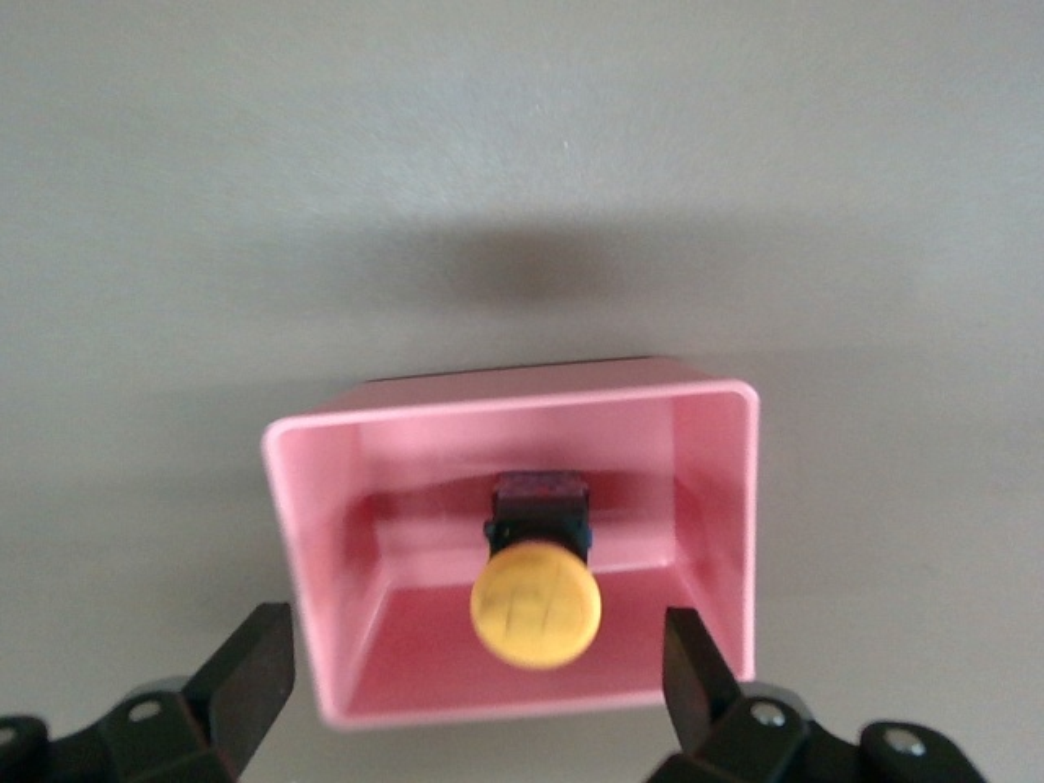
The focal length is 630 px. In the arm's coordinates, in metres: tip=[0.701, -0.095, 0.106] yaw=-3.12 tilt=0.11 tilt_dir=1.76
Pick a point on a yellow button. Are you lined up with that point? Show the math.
Yellow button: pixel (537, 609)
Going straight down, the gripper lands at: (487, 571)
Offset right in the picture ≈ 0.015 m
Offset up in the picture ≈ -0.009 m
Picture right, in the arm's axes = (cos(yaw), sin(yaw)) = (cos(-3.12), sin(-3.12)) = (-1.000, -0.022)
Picture up, in the arm's axes = (-sin(yaw), cos(yaw)) = (0.022, -1.000)
Move = offset right × picture right + offset up × picture up = 0.015 × (-1.000, -0.022) + (-0.009) × (0.022, -1.000) = (-0.015, 0.009) m
Target = tip + move = (0.701, -0.095) + (-0.015, 0.009) = (0.686, -0.086) m
Length of the move = √((-0.015)² + 0.009²) = 0.017 m
Lined up (within 0.02 m)? 0.017 < 0.02, so yes
